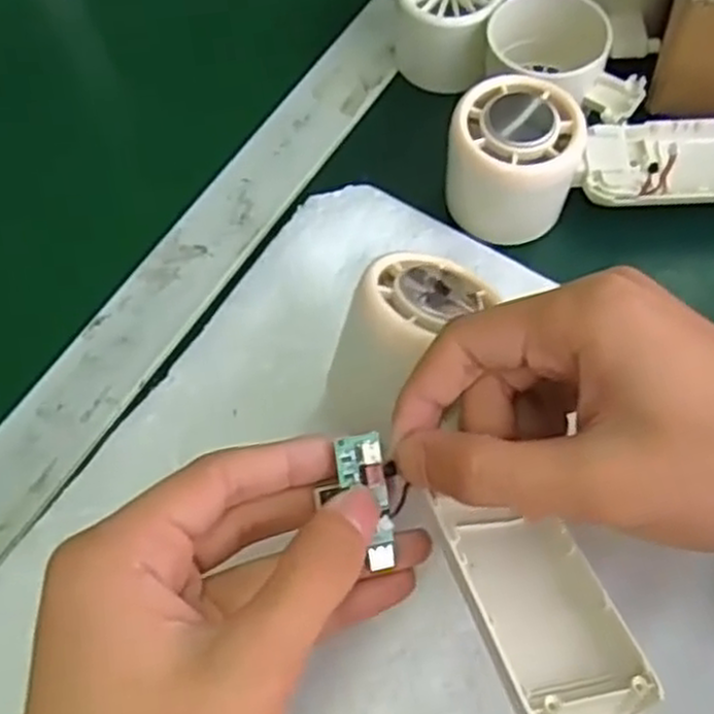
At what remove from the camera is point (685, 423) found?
8.25 inches

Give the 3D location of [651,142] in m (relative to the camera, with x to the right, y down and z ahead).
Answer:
(0.136, -0.099, 0.363)

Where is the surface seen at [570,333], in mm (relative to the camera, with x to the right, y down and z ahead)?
(59, -7, 220)

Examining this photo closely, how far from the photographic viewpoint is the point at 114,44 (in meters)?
0.847

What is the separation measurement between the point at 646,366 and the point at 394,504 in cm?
8.6

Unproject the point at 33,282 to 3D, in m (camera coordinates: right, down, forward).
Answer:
(-0.352, -0.081, 0.877)

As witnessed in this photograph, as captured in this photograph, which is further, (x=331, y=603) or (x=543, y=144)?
(x=543, y=144)

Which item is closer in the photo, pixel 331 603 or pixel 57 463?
pixel 331 603

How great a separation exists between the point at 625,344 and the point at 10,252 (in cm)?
78.2

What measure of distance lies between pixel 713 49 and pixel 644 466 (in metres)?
0.224

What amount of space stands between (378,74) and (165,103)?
55.7cm

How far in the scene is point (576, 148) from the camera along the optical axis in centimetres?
32.9

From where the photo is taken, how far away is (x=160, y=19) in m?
0.864

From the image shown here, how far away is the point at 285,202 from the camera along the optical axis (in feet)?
1.273

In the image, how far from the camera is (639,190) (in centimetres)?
34.5

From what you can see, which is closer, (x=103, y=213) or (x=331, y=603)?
(x=331, y=603)

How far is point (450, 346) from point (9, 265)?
73.9 cm

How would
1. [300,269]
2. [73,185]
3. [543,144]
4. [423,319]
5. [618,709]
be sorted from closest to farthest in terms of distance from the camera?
[618,709]
[423,319]
[543,144]
[300,269]
[73,185]

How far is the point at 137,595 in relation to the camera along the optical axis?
0.200 m

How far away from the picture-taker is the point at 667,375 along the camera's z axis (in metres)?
0.212

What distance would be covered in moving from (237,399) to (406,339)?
0.098 meters

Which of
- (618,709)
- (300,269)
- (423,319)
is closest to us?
(618,709)

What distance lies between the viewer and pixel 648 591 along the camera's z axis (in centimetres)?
28.7
